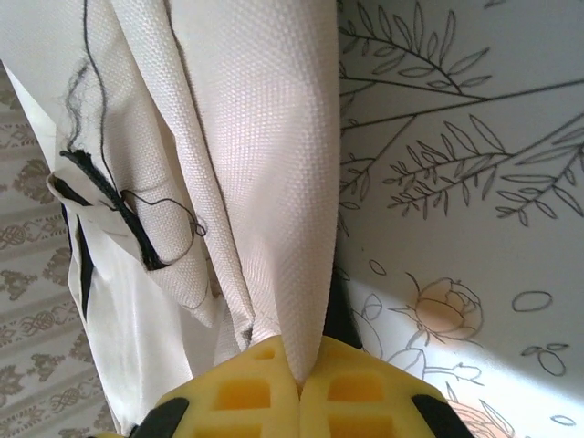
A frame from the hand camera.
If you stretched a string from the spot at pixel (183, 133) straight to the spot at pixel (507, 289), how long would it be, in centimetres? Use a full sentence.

The direct distance between the spot at pixel (183, 133) and the spot at pixel (507, 289) works out to 8.8 cm.

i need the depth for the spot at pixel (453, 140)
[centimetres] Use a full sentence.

In this image, the depth of the spot at pixel (453, 140) is roughly 7.9 cm.

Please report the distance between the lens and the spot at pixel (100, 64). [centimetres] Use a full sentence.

Along the camera's viewing axis, the spot at pixel (100, 64) is 11.2 cm out.

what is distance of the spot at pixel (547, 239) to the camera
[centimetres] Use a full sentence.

The estimated depth of the spot at pixel (547, 239) from the camera is 7.0 cm.

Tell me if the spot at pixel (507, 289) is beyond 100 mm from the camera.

no

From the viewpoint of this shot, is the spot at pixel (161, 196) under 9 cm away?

no

